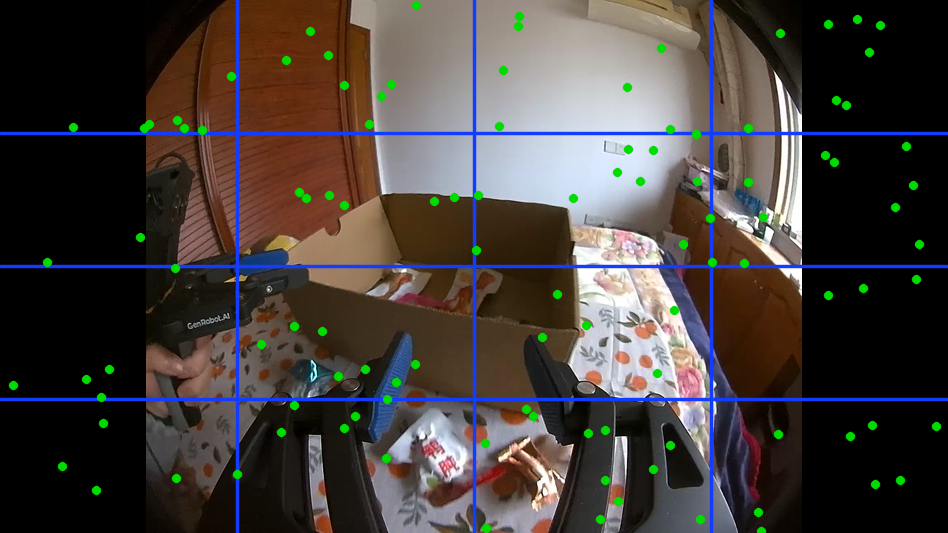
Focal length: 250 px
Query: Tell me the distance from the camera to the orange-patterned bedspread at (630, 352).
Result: 25.2 cm.
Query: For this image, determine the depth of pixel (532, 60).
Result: 128.9 cm.
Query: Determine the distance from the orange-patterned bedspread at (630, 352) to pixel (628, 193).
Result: 183.3 cm.
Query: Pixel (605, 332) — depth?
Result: 28.6 cm.
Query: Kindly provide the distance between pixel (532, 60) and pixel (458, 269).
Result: 182.8 cm.
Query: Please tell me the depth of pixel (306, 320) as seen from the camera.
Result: 24.4 cm.
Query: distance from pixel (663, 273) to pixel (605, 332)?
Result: 83.2 cm.
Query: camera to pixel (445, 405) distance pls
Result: 22.1 cm.
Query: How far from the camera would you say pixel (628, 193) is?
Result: 158.7 cm.
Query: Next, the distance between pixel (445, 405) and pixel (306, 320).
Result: 18.1 cm.
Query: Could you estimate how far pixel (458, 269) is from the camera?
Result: 38.0 cm.
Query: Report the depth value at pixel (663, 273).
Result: 81.8 cm.
